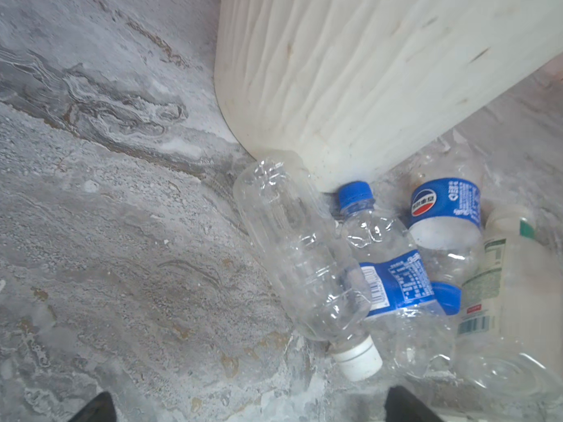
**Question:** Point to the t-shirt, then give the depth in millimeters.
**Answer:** I don't see any t-shirt in this image.

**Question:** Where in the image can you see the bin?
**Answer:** x=334, y=78

